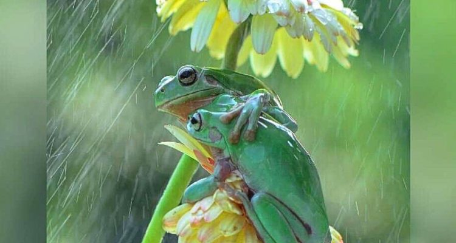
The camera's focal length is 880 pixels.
Question: Tell me how far into the scene the frog @ (x=216, y=84) sits, measured from the camera. Measure in mm. Format: JSON
Answer: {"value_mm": 376}

